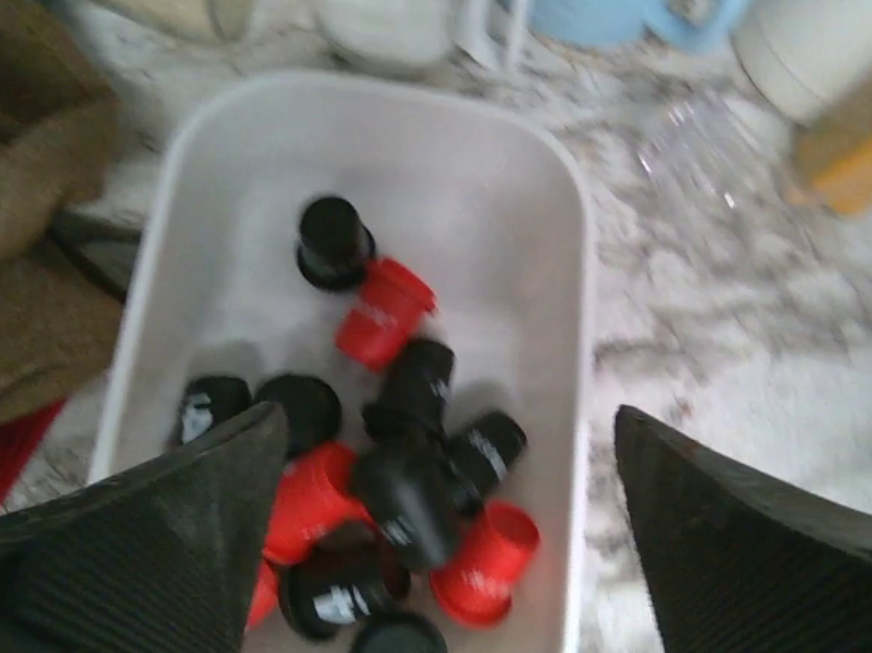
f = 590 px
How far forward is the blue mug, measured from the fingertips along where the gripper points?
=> around 0.23 meters
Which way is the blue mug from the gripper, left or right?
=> right
